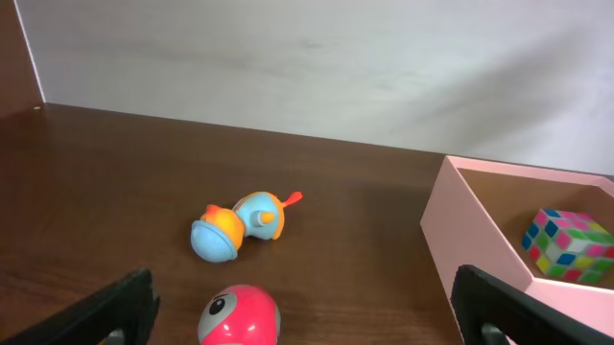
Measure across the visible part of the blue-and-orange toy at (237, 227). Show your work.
Physical size ≈ 9.8 cm
Edge pixels: (191, 240), (284, 215)
Apparent size = √((284 - 191)² + (240 - 215)²) = 96 px
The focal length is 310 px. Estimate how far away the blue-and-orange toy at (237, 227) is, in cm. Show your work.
Distance = focal length · physical size / apparent size = 310 · 9.8 / 96 = 31.6 cm
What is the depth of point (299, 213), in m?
0.410
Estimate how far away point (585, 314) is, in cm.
22.6
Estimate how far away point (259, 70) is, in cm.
57.7
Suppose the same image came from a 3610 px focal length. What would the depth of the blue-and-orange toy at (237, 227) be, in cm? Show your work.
Distance = focal length · physical size / apparent size = 3610 · 9.8 / 96 = 368.5 cm
